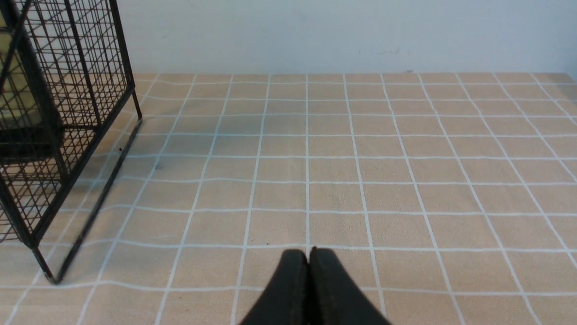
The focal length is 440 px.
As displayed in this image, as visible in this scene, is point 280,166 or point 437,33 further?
point 437,33

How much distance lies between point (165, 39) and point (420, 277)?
17.73 inches

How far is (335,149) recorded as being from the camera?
1.529ft

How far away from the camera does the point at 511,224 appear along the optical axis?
0.368m

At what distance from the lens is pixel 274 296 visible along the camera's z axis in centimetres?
8.8

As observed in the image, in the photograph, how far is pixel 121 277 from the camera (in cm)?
33.8

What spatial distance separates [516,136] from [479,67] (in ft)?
0.532

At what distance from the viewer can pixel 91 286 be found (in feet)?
1.091

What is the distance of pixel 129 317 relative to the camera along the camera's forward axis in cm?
30.9

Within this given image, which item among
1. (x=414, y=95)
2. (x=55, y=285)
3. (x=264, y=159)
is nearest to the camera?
(x=55, y=285)

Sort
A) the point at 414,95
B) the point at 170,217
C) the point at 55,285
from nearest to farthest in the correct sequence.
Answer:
the point at 55,285 < the point at 170,217 < the point at 414,95

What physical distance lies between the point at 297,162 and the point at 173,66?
0.274 m

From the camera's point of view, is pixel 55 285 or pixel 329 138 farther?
pixel 329 138

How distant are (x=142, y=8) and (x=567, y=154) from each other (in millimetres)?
521

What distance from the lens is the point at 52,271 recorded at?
345 mm

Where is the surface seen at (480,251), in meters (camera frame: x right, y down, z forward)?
(0.150, 0.070, 0.345)

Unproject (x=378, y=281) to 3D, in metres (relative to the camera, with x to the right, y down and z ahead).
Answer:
(0.067, 0.088, 0.325)

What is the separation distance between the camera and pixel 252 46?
1.956ft

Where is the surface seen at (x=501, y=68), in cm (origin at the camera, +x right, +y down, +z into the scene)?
(28.8, -12.7, 59.8)

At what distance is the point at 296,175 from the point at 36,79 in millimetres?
232

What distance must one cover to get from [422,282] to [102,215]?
27.7 cm

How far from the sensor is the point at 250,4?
563 mm

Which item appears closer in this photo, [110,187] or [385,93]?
[110,187]
